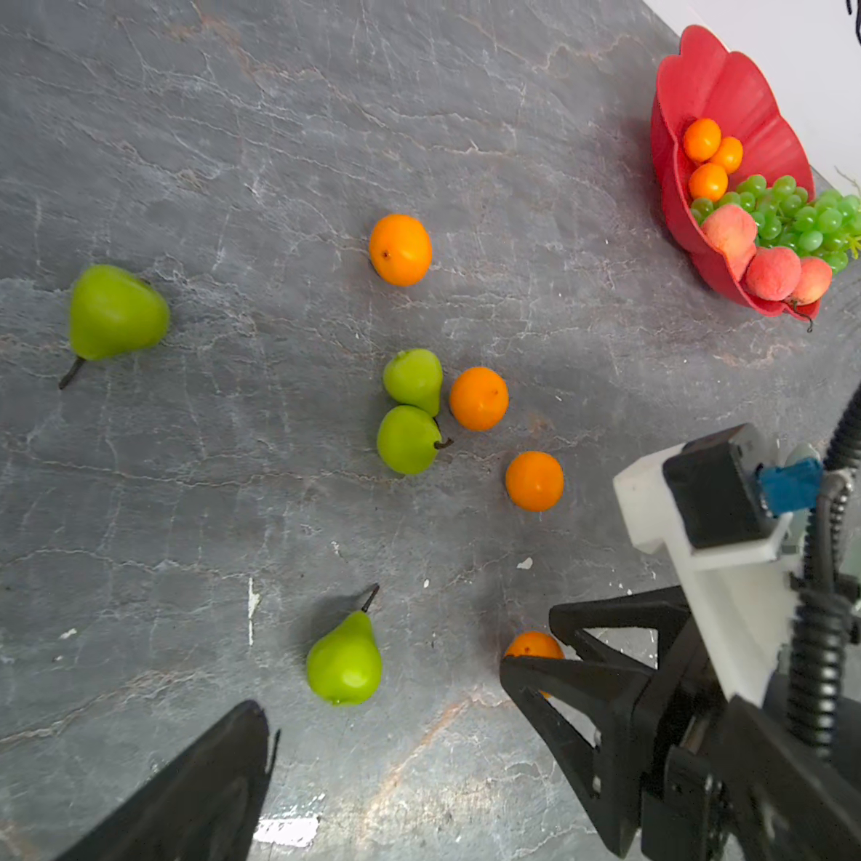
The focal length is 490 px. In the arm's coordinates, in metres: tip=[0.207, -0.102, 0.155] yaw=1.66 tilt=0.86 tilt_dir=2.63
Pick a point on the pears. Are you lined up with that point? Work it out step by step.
Pears: pixel (409, 417)
Where the gripper would land if lowered straight down: (305, 629)
Gap right in the image ≈ 0.036 m
Gap up in the image ≈ 0.091 m
Image right, in the arm's axes = (cos(yaw), sin(yaw)) = (cos(1.66), sin(1.66)) = (-0.089, 0.996)
Image up, in the arm's axes = (-sin(yaw), cos(yaw)) = (-0.996, -0.089)
Move = gap right × image right + gap up × image up = 0.036 × (-0.089, 0.996) + 0.091 × (-0.996, -0.089) = (-0.094, 0.028) m
Target = tip + move = (0.207, -0.102) + (-0.094, 0.028) = (0.113, -0.074) m
Distance to move = √((-0.094)² + 0.028²) = 0.098 m
Lined up (within 0.02 m)? 0.098 ≥ 0.02, so no
